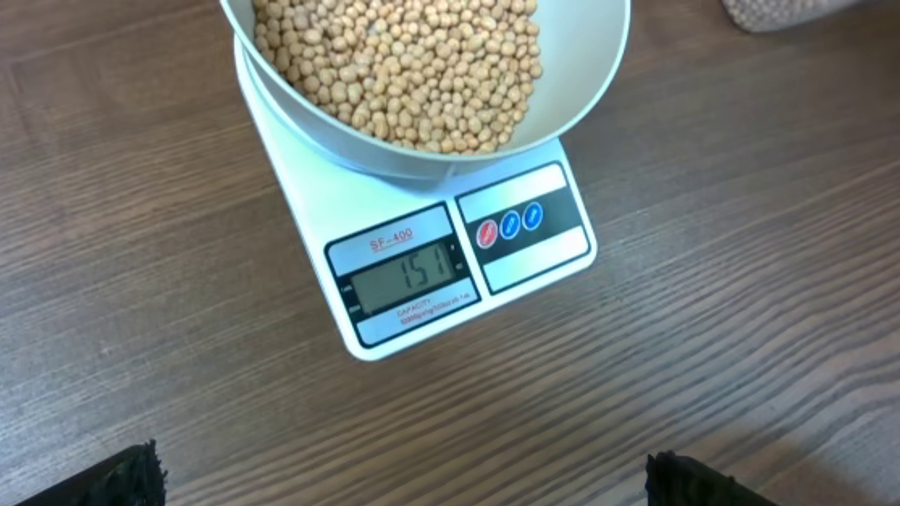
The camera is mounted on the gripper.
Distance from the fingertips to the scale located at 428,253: 7 in.
